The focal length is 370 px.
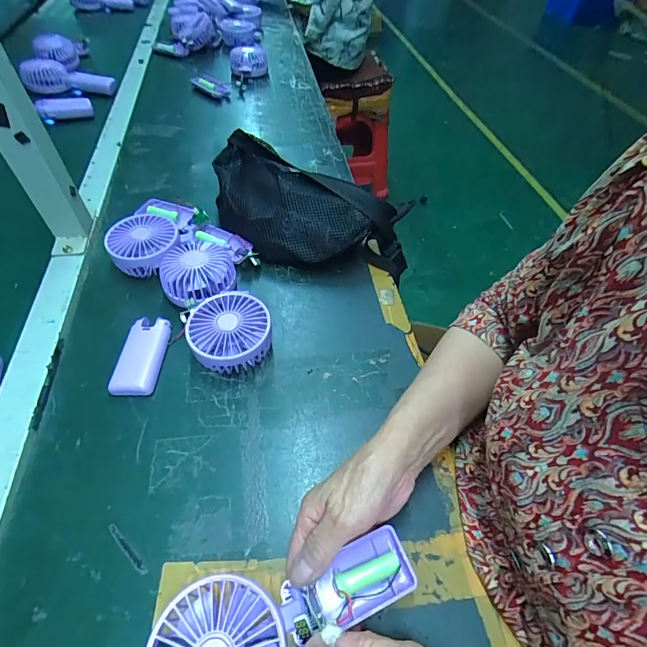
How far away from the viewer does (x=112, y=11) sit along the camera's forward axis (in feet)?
4.072

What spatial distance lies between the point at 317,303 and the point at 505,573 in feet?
1.052

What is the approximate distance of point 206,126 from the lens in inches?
28.17

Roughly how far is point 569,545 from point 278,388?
0.266 m

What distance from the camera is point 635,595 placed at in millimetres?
182

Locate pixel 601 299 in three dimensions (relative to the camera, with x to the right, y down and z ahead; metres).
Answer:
(0.162, -0.014, 0.218)

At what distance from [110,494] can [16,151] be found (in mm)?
383

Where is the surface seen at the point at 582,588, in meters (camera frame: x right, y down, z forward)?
(0.143, 0.146, 0.207)

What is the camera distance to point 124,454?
34.9 centimetres

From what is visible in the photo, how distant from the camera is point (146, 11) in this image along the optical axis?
1.185 metres

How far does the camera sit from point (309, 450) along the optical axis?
0.355m

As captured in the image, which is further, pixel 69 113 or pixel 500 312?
pixel 69 113

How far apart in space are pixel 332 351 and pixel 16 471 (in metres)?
0.313

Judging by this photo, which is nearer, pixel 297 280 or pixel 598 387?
pixel 598 387

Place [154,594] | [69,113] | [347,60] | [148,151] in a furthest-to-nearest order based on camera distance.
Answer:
[347,60], [69,113], [148,151], [154,594]

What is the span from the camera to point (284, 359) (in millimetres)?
416

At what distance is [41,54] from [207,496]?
1132 millimetres

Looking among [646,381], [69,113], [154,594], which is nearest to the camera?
[646,381]

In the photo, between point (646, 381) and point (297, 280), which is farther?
point (297, 280)

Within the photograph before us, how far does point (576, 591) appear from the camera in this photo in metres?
0.210

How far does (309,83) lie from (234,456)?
37.34 inches

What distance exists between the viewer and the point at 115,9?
4.020ft

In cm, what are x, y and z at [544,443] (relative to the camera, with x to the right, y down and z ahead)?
(13.7, 7.5, 23.2)
